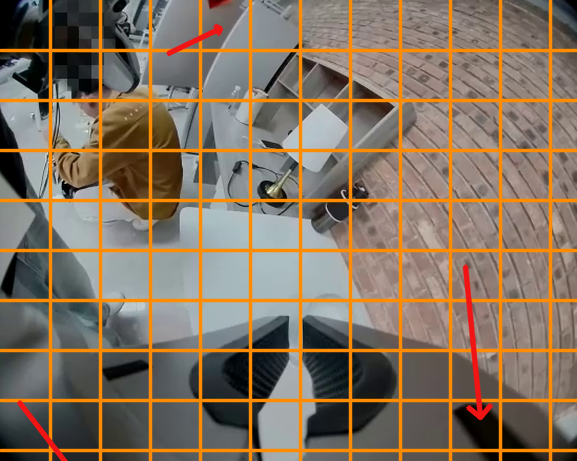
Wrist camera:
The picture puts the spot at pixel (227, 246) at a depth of 39 cm.
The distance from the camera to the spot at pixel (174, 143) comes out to 62 cm.
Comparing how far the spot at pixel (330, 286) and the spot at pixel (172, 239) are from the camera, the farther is the spot at pixel (172, 239).
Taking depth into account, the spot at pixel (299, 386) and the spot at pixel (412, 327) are 45 cm apart.
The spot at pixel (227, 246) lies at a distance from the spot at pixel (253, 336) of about 34 cm.
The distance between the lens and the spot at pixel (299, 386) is 28 cm.
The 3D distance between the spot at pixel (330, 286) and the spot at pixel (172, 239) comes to 108 cm.
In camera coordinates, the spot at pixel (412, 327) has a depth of 42 cm.
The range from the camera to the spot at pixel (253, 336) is 7 cm.
